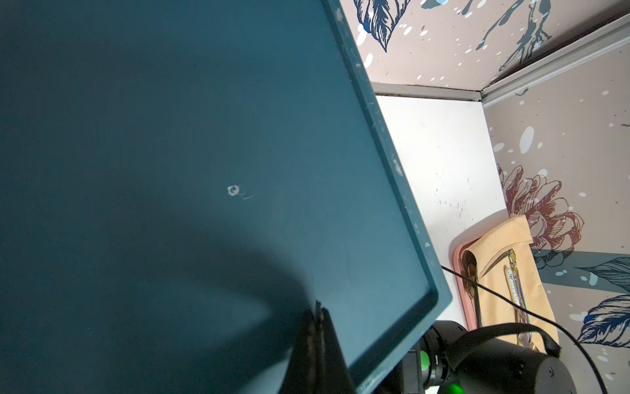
[request] Where along the depth axis is point (460, 345), counting from the camera, in mm?
[reply] Approx. 217 millimeters.
[request] the depth at point (364, 292), in mm?
[reply] Approx. 108 millimeters.
[request] Say the depth of point (348, 244). In mm, please.
[reply] Approx. 108 millimeters.
